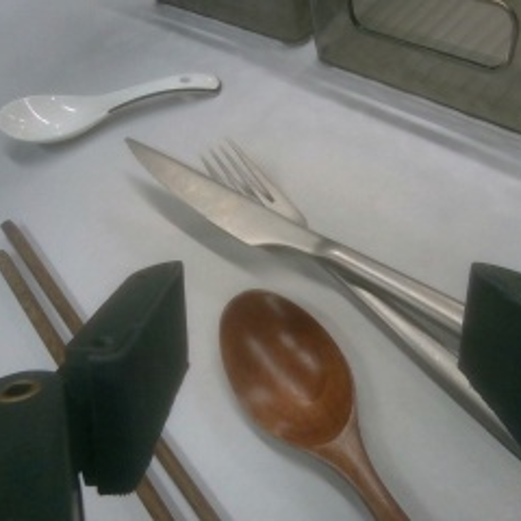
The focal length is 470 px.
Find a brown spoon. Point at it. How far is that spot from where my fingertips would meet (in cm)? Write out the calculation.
Where the fingertips would meet: pixel (318, 288), depth ≈ 11.2 cm
Brown spoon: pixel (287, 367), depth ≈ 17.2 cm
Forward = object depth - fingertip depth = 17.2 - 11.2 = 6.0 cm
Right of the fingertips ≈ -0.7 cm
Down from the fingertips ≈ 3.2 cm
Straight-line distance = √(forward² + right² + down²) = √(6.0² + (-0.7)² + 3.2²) = 6.8 cm
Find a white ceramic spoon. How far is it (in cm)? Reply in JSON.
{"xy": [40, 118], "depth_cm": 28.7}
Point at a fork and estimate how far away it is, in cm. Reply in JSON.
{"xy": [233, 168], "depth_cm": 24.9}
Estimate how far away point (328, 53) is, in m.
0.272
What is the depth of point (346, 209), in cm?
22.4
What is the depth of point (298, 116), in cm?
26.4
